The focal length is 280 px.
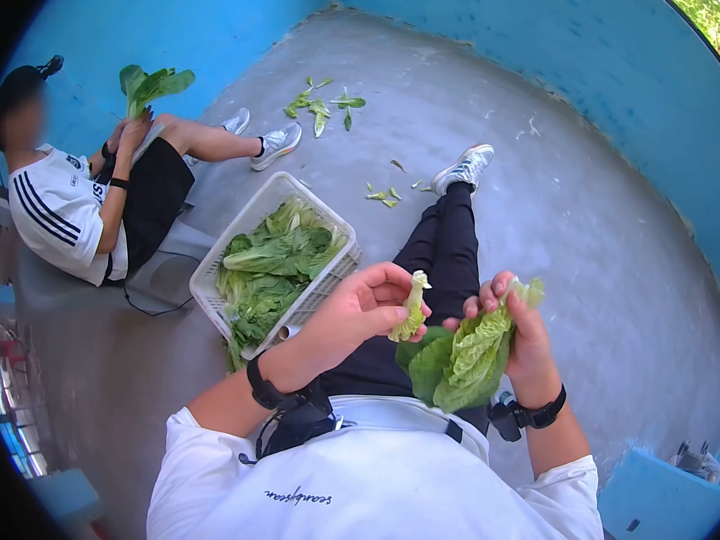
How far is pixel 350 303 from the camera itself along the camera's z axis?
0.903 ft

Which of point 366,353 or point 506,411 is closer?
point 506,411

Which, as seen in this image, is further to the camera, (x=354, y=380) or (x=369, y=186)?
(x=369, y=186)

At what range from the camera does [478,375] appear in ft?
0.90

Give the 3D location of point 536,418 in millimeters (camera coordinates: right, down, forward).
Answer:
(220, 196, 267)

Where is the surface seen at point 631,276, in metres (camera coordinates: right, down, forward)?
(1.463, 0.060, 0.960)

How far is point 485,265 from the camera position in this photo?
104.0 centimetres

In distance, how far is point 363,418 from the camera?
15.45 inches

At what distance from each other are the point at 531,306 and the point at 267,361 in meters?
0.29

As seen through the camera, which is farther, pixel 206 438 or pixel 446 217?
pixel 446 217

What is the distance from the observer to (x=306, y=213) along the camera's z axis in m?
0.95

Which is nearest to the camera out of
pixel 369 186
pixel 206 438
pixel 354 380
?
pixel 206 438

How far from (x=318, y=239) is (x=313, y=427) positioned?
62.2 cm

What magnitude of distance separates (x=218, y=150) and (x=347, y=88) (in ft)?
2.49

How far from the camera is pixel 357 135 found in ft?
3.84

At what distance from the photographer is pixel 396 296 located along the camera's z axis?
0.30 metres

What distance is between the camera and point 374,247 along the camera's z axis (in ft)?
3.58

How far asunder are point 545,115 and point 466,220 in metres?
1.03

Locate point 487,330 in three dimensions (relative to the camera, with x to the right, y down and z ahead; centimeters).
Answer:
(12.4, 6.1, 24.9)

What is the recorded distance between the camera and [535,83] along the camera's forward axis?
1.12 metres

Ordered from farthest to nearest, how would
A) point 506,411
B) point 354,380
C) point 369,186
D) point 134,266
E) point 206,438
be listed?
point 369,186 > point 134,266 > point 354,380 > point 506,411 > point 206,438

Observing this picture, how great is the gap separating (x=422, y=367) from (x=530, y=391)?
0.472ft

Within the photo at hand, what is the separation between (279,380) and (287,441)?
0.17 metres
